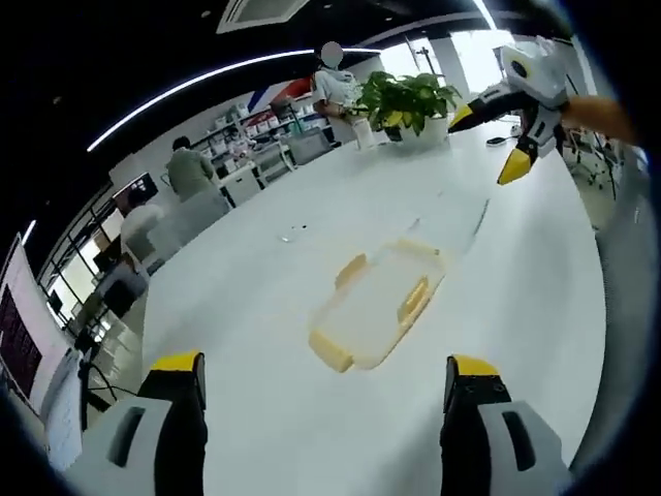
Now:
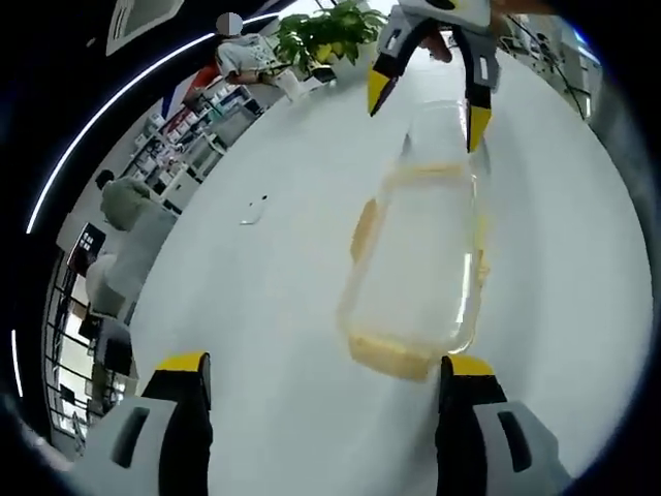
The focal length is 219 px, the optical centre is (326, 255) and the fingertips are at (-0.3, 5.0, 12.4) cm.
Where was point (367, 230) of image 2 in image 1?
[354, 273]
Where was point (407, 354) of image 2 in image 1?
[349, 357]
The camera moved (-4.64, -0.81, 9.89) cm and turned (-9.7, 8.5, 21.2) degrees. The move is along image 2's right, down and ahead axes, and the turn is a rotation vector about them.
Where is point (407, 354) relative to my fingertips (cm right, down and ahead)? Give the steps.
Match in image 1: (349, 357)
Lens distortion: too large to triangulate
Estimated depth ≈ 13.8 cm
Right of the camera ≈ 5.8 cm
Down from the camera ≈ 7.1 cm
Offset = (right, down, depth) - fingertips = (5.8, 7.1, 13.8) - (-0.3, 5.0, 12.4) = (6.1, 2.1, 1.4) cm
Between the fingers? no
